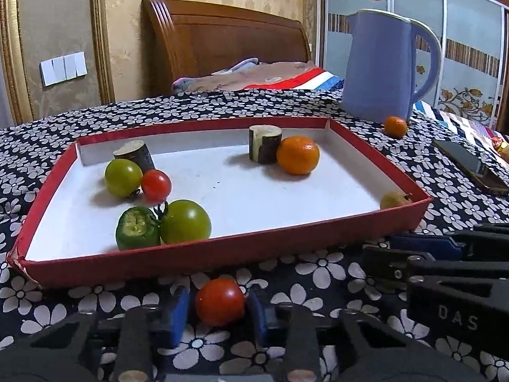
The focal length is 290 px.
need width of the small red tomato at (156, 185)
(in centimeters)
2.6 centimeters.
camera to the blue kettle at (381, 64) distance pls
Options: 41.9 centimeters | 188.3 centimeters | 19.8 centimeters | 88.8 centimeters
41.9 centimeters
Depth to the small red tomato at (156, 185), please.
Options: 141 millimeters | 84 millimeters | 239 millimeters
239 millimeters
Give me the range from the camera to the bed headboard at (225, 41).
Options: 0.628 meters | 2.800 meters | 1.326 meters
1.326 meters
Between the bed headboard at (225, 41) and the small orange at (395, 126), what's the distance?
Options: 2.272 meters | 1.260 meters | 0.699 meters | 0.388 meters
1.260 meters
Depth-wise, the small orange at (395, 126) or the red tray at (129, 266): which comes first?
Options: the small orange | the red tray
the red tray
